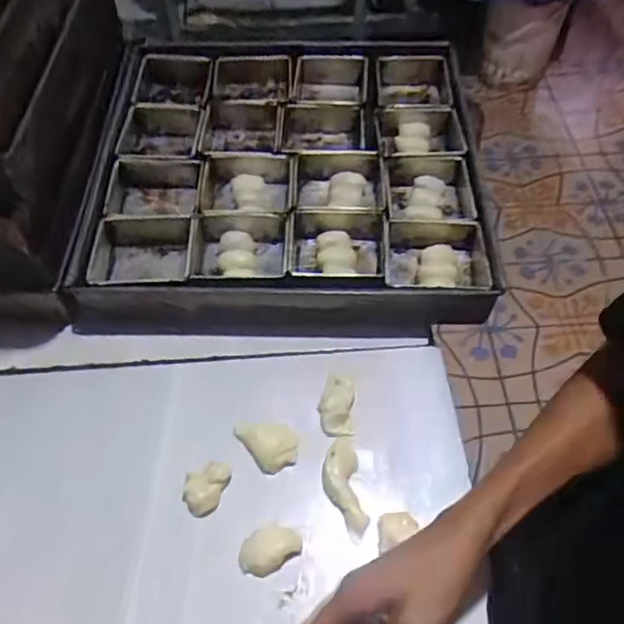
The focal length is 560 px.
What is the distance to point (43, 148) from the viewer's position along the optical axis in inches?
24.32

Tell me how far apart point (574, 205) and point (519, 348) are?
0.717 meters

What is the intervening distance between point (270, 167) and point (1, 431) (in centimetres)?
44.2

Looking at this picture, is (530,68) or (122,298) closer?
(122,298)

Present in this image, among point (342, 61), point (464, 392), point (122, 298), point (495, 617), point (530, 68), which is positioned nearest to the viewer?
point (495, 617)

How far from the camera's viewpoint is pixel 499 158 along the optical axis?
2160 mm

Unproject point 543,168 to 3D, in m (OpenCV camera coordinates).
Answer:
(0.877, -0.533, 2.207)

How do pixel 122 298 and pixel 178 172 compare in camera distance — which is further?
pixel 178 172

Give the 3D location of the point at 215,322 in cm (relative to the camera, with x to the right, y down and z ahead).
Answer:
(-10.5, 1.3, 60.5)

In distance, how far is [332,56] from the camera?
0.847m

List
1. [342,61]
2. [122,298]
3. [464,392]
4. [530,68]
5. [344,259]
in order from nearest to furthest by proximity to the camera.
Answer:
1. [122,298]
2. [344,259]
3. [342,61]
4. [464,392]
5. [530,68]

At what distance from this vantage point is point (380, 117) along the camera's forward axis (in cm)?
78.6

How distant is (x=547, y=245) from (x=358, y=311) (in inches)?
62.22

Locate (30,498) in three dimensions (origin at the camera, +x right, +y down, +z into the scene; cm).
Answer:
(-29.6, 19.7, 56.7)

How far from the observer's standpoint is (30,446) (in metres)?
0.583

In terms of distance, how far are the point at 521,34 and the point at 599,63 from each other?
1.369 ft

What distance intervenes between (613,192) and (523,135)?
40.5cm

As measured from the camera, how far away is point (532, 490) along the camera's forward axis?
0.373 metres

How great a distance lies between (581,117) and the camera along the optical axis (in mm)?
2430

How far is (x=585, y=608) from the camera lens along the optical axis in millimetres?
381

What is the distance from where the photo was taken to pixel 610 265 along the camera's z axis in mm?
1941

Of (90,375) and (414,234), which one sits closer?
(90,375)

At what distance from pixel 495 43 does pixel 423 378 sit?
217.2cm
